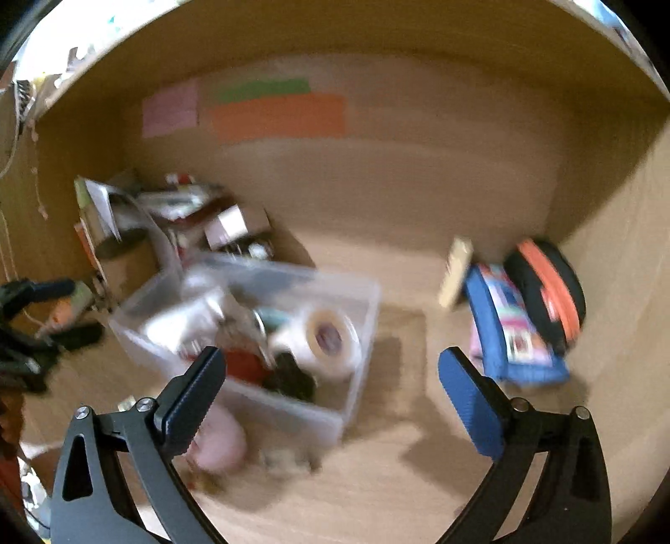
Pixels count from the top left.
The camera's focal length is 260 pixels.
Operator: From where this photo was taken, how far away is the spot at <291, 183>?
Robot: 35.2cm.
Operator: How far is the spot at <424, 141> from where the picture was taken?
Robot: 28.2cm.
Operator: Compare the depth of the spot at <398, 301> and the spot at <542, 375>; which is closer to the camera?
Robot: The spot at <542, 375>.
